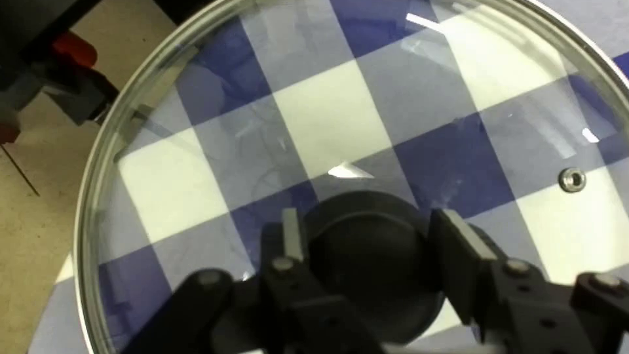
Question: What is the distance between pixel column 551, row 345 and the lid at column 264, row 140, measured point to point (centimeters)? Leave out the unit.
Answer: 16.1

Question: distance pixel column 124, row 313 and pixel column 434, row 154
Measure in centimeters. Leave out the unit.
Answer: 17.0

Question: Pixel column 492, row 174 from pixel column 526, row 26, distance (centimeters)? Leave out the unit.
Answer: 6.6

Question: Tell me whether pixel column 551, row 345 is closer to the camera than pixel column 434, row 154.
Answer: Yes

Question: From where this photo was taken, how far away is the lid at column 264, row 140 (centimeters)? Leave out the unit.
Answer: 23.2

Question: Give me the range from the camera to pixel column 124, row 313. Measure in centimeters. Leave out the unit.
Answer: 23.4

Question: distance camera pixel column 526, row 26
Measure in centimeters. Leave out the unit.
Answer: 22.0

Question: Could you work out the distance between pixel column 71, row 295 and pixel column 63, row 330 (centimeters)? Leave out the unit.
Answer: 1.8

